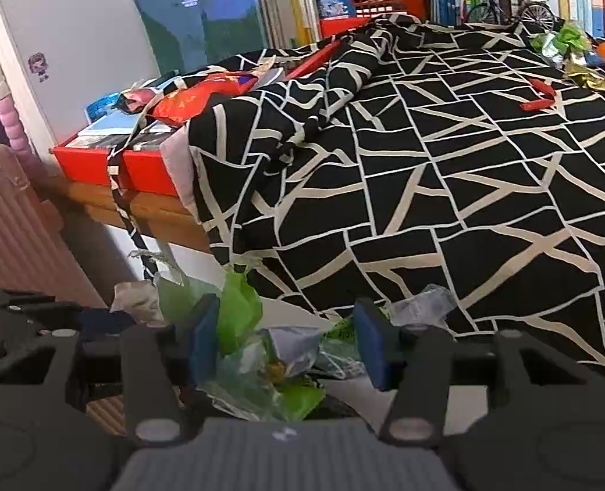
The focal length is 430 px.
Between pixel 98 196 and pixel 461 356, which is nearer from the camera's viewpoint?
pixel 461 356

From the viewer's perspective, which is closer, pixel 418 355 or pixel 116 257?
pixel 418 355

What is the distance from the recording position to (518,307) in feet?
0.910

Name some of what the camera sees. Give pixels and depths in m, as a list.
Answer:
- black-and-white cloth [494, 179]: 0.344 m

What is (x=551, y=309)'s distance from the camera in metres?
0.263

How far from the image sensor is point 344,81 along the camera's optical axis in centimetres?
51.6

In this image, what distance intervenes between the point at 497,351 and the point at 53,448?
81 millimetres

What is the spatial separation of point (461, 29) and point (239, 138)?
47.0 cm

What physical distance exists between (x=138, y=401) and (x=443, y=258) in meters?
0.266

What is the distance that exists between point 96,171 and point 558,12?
32.51 inches

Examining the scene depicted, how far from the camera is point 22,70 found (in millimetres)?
462

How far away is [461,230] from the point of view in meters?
0.309

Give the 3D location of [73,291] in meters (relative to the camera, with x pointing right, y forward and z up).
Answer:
(-0.326, 0.555, -0.073)

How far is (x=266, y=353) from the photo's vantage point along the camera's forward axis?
0.127m

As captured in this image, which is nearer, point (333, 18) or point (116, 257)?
point (116, 257)

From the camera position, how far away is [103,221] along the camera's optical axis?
0.575 m

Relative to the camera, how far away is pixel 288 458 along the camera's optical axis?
0.054 m

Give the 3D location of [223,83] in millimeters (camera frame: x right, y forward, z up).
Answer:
(-85, 436, 174)
